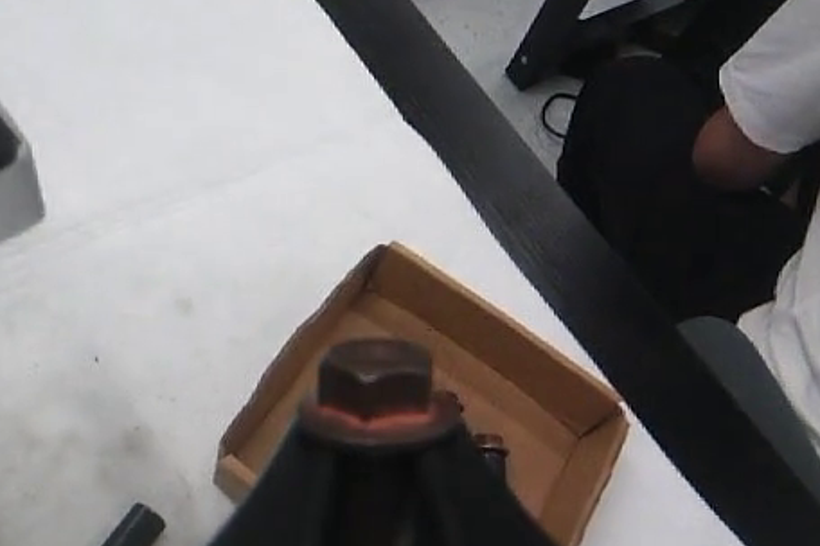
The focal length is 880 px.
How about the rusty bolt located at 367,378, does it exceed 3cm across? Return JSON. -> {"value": false}
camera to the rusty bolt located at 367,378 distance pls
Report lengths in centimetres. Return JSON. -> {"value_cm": 10}
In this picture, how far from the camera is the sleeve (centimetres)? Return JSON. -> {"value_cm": 67}
